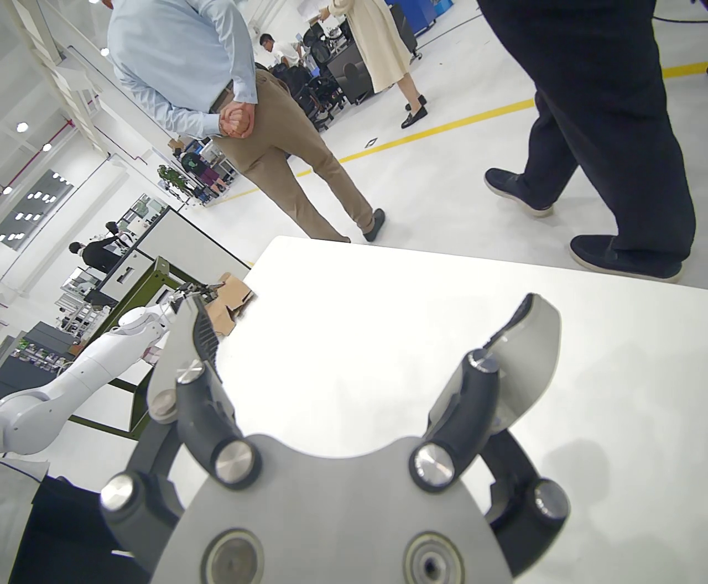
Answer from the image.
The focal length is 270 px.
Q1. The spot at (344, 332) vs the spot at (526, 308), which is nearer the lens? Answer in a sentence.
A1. The spot at (526, 308) is nearer.

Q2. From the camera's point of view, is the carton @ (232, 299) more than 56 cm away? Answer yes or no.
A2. Yes.

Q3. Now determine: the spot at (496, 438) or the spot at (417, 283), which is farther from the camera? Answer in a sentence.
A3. The spot at (417, 283) is farther.

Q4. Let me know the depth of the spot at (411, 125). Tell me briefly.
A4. Depth: 229.7 cm.

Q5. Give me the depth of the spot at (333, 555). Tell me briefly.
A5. Looks like 4.3 cm.

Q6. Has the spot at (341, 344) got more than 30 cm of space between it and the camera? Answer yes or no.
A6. Yes.

